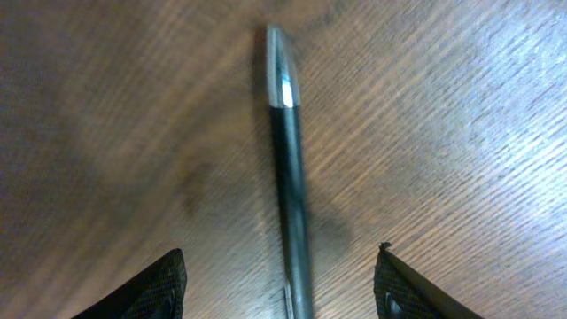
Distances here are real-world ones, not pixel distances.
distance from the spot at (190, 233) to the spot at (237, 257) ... 20 mm
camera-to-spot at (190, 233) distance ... 108 mm
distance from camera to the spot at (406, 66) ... 82 mm
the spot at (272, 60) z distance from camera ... 82 mm
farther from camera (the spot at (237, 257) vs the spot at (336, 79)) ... The spot at (237, 257)
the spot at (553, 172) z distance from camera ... 93 mm
